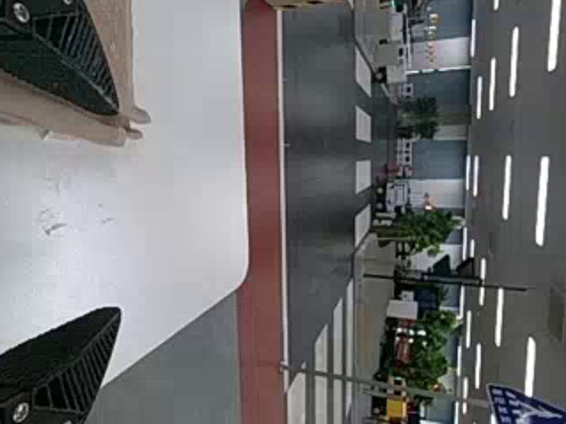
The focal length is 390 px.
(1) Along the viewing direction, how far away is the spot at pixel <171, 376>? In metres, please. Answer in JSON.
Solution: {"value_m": 1.752}
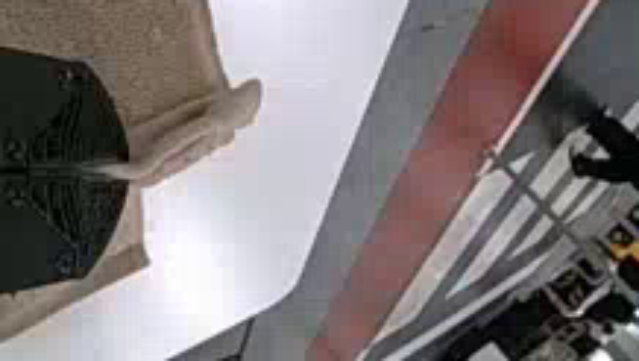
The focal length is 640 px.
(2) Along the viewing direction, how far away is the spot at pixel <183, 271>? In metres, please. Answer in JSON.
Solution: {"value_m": 0.605}
